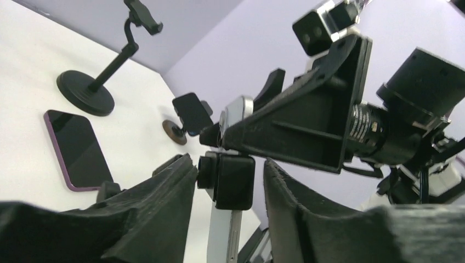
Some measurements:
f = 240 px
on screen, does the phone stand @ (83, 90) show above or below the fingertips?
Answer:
above
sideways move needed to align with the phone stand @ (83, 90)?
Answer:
left 0.298m
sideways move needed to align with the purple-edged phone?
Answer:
left 0.237m
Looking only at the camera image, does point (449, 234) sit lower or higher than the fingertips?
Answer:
lower
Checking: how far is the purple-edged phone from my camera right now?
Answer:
0.363m
